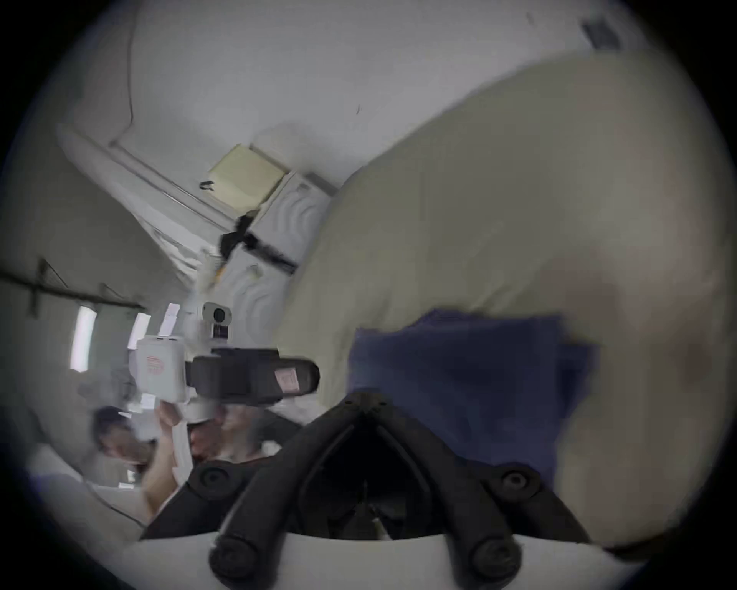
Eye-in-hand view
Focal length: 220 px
> Tell me the depth offset from point [400, 440] to point [516, 127]. Answer in centimeters.
Point [516, 127] is farther by 19.4 cm.
> depth check: point [218, 238] vs point [546, 262], which is farther
Point [218, 238] is further.
> For the log: distance between point [218, 238] and point [336, 153] in centimeters?
My estimate is 132.5 cm.
> how much farther is point [336, 153] compared to point [437, 175]
Answer in centimeters.
78.8 cm more distance.
> What's the distance to point [402, 106] from the camera position in centimeters?
The depth is 78.0 cm.
> Give the 3D distance separating point [437, 175] and point [400, 440]. Answer in centimeters.
It comes to 46.0 cm.
> Find the distance between point [546, 262] and point [516, 127]. Answer in centimeters.
31.4 cm or so.
